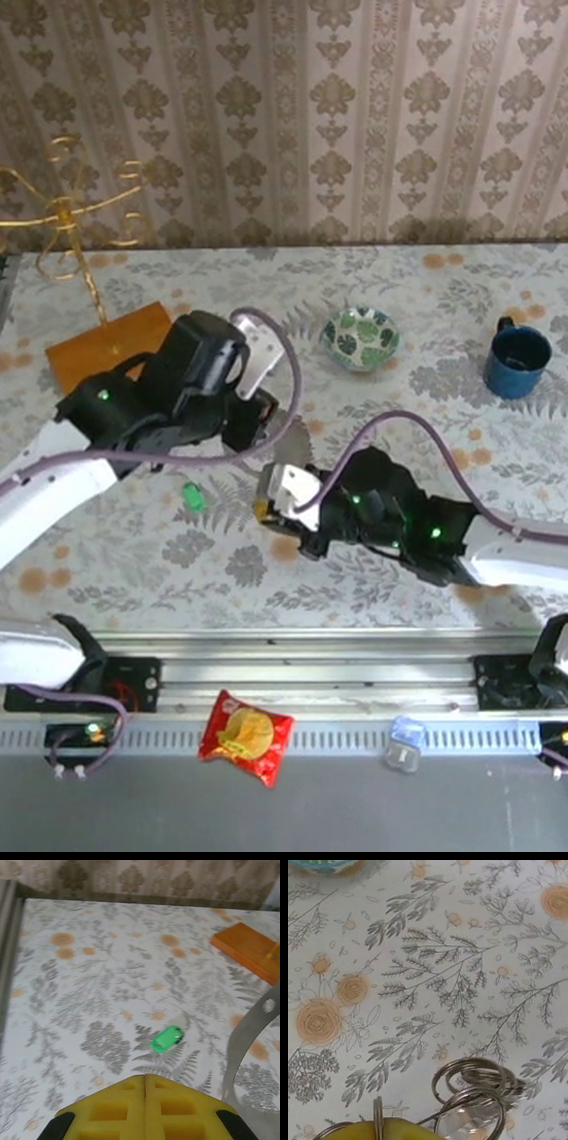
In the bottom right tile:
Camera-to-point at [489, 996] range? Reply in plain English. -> Roughly 37.2 centimetres from the viewpoint.
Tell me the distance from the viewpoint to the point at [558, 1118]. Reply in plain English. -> 34.7 centimetres from the camera.
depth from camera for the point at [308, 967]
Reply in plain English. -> 36.0 centimetres or so.
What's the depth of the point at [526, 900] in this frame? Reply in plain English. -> Roughly 40.6 centimetres from the viewpoint.
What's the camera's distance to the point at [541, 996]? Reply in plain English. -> Depth: 37.8 centimetres.
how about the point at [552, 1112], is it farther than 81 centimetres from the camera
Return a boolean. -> False
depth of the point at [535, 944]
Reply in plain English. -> That's 39.3 centimetres.
